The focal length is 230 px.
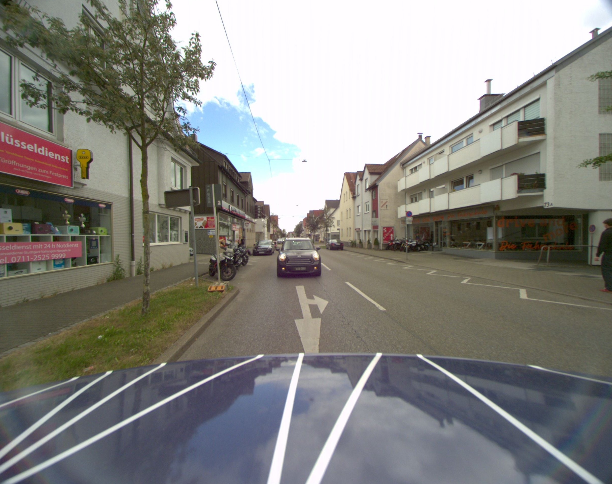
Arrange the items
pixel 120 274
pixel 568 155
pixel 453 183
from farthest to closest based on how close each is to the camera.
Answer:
pixel 453 183 > pixel 568 155 > pixel 120 274

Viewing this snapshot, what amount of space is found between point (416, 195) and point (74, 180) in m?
24.4

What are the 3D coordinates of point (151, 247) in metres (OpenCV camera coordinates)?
(-6.91, 0.24, 10.10)

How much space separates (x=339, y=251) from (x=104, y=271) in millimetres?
22812

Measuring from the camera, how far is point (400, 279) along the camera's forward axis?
9.14 metres

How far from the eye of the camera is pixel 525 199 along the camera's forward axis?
1245cm

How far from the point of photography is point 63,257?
6.08 meters

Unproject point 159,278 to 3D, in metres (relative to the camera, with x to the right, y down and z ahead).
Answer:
(-5.84, 1.45, 9.07)

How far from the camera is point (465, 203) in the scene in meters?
15.0

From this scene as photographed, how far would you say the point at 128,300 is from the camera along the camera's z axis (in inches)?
237

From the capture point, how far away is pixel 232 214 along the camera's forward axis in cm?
2435

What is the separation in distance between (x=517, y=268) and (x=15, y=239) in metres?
17.2

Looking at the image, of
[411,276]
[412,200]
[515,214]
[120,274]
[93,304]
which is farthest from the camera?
[412,200]

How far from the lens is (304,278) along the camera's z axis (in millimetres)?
9183

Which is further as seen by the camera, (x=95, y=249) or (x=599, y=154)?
(x=599, y=154)

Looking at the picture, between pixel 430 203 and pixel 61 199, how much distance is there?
20960 millimetres

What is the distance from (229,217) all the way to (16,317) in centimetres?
1988

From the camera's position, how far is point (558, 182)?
10837mm

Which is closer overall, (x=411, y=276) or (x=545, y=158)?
(x=411, y=276)

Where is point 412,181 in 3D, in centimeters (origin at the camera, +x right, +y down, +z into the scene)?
(988, -564, 2142)

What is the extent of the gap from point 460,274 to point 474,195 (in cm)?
686

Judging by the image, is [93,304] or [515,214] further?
[515,214]

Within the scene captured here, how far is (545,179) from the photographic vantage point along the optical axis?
1146 centimetres
